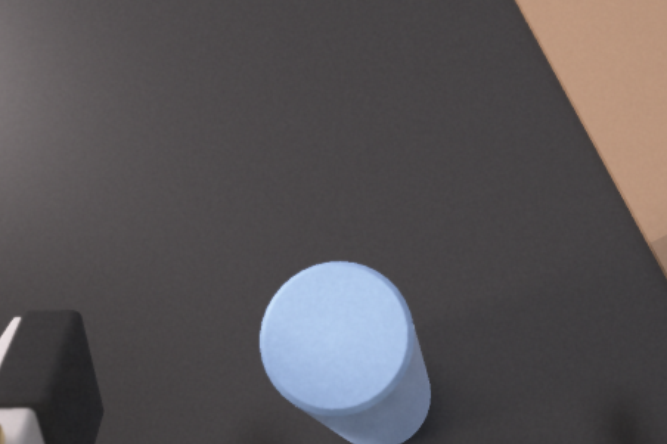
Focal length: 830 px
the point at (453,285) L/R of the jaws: right
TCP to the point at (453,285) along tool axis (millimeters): 49
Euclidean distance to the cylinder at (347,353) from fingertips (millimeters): 9
